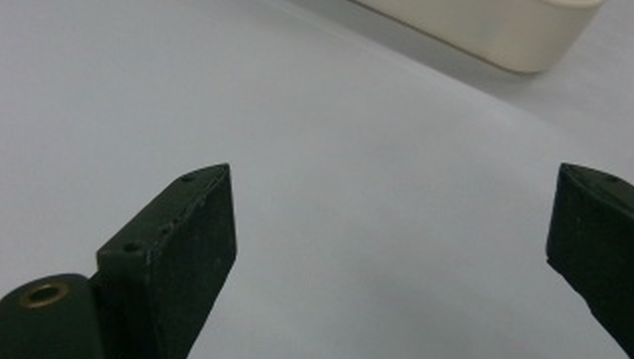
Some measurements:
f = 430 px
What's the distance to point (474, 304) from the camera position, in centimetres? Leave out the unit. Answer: 14.9
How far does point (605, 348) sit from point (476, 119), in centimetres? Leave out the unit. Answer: 10.2
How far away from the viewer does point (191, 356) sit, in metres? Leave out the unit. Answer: 0.142
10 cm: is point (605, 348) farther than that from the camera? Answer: Yep
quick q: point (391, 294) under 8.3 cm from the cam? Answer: Nope
